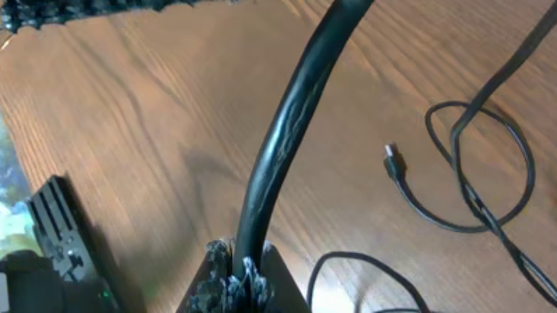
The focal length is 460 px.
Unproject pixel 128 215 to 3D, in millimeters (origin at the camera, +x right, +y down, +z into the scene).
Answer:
(-192, 76, 570)

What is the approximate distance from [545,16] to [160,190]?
45.0 cm

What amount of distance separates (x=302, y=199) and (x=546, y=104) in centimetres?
23.9

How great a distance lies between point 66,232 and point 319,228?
32.8 cm

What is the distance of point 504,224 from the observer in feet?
1.351

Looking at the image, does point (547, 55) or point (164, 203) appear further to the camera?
point (164, 203)

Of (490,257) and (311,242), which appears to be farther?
(311,242)

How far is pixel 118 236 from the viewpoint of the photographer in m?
0.567

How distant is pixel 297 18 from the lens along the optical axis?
21.77 inches

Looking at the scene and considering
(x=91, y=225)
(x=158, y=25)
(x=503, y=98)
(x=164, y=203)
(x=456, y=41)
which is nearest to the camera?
(x=503, y=98)

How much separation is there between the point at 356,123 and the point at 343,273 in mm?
151

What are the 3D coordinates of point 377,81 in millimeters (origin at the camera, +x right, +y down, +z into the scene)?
(103, -80, 491)

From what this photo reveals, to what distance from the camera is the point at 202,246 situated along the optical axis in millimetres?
517

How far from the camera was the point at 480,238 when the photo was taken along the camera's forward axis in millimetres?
416

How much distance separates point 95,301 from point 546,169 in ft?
1.513

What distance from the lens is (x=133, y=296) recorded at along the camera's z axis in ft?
1.749

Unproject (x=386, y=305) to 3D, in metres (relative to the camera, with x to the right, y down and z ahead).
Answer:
(0.095, 0.132, 0.429)

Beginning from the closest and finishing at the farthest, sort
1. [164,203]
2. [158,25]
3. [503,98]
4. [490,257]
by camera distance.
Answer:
[490,257] → [503,98] → [164,203] → [158,25]

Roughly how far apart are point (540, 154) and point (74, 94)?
0.609 metres

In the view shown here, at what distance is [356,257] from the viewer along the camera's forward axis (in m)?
0.450

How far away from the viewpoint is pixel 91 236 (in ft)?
1.912

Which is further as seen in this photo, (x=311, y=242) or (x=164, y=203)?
(x=164, y=203)

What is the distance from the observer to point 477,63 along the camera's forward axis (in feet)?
1.498
